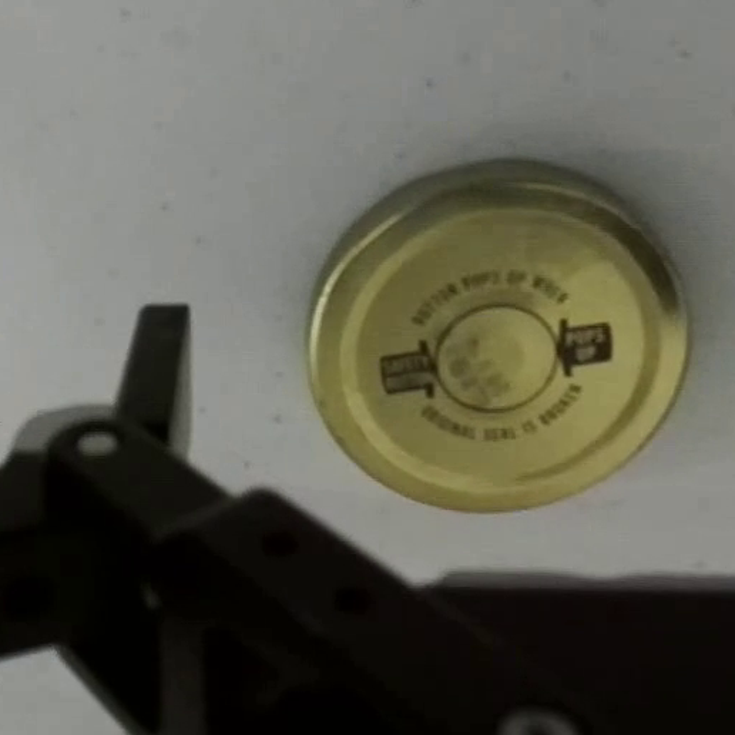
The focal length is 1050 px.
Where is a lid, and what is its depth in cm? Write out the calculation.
Pixel: (499, 318)
Edge pixels: (311, 374), (680, 300)
Span in the image = √((680 - 311)² + (374 - 300)²) = 376 px
True span ≈ 6.5 cm
Distance = focal length × true span / span in the image = 1050 × 6.5 / 376 = 18.2 cm
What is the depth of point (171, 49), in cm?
17.2
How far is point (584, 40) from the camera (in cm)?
17.0
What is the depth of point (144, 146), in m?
0.178
